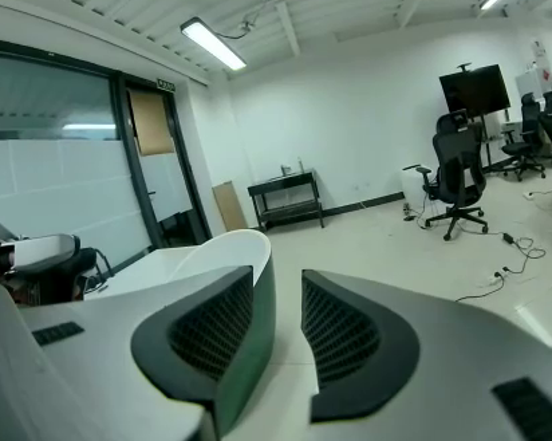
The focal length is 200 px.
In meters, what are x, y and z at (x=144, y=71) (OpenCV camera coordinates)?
(-1.651, -1.705, 1.765)

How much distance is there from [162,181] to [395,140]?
10.925ft

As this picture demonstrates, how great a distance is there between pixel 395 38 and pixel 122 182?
13.840 feet

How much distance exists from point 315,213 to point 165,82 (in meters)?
2.92

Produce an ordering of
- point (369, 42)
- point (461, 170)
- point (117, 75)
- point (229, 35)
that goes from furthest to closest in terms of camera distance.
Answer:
1. point (369, 42)
2. point (229, 35)
3. point (117, 75)
4. point (461, 170)

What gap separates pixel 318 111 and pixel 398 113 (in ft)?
4.11

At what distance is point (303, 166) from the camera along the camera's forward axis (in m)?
3.09

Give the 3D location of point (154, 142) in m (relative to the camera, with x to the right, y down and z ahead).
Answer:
(-1.527, -0.900, 2.172)

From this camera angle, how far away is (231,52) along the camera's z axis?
1.71 m

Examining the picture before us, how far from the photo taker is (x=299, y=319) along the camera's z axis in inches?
56.89

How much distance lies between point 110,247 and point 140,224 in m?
0.41

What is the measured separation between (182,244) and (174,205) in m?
0.53

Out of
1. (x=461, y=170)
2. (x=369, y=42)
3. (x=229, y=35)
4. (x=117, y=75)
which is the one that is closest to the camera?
(x=461, y=170)

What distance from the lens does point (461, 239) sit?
58.71 inches

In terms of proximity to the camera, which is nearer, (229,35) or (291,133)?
(229,35)

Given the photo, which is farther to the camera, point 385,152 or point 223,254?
point 385,152

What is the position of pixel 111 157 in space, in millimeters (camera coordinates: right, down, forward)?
(-1687, -553, 1672)

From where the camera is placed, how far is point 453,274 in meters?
1.23

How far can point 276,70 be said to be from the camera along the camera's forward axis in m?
2.64

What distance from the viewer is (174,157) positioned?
249.9cm

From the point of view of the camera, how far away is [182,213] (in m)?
2.64

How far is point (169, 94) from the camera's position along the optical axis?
7.685 feet

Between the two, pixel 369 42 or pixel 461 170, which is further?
pixel 369 42
